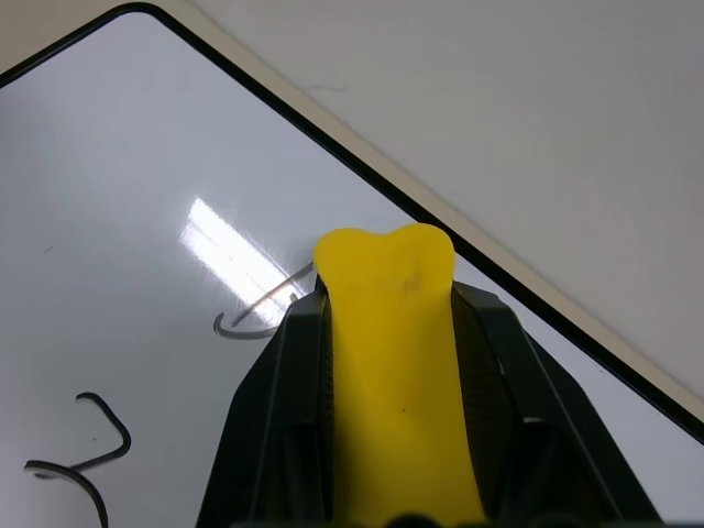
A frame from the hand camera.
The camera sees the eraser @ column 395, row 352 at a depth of 0.091 metres.
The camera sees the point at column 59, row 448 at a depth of 0.105 metres.
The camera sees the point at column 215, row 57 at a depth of 0.143 metres.
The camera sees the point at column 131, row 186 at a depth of 0.131 metres.
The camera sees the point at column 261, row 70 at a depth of 0.147 metres.
